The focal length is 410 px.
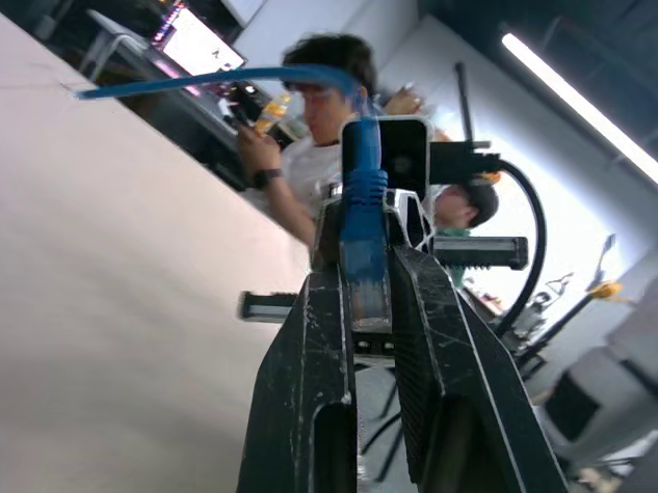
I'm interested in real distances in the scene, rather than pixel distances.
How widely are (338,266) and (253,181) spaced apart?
86.2cm

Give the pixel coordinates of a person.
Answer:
(308, 153)

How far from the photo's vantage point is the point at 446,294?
0.075 meters

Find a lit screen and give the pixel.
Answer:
[200,43]

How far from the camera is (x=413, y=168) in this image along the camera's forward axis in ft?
0.617

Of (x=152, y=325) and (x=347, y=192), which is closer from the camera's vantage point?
(x=347, y=192)

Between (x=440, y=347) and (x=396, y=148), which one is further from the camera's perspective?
(x=396, y=148)

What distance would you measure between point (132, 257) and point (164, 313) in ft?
0.183

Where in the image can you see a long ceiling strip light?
[578, 94]

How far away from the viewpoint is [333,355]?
62 mm

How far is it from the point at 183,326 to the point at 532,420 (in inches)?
9.92

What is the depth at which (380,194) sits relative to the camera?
0.099 m

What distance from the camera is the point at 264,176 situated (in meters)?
0.912

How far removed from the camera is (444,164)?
0.206m

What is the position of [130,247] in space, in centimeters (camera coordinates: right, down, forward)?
(-14.8, 0.1, 30.4)

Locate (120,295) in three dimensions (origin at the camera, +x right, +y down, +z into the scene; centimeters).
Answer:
(-13.0, 3.0, 25.4)

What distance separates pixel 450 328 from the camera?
66mm

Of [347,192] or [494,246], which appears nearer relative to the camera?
[347,192]

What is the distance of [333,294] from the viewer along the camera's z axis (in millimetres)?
76
